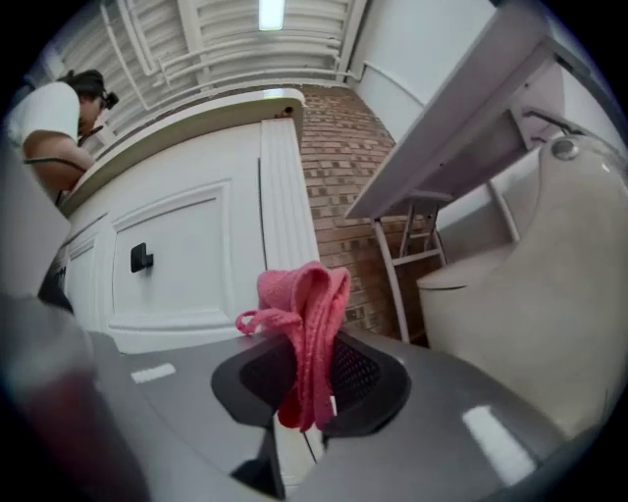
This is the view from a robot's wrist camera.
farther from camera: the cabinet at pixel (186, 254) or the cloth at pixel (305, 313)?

The cabinet

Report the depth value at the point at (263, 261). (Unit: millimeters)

Around 135 mm

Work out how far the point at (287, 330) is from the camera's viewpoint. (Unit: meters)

Around 0.080 m

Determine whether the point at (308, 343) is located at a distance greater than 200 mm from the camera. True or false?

False

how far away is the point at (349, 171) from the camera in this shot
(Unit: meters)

Around 0.804 m

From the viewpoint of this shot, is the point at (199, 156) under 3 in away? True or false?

False

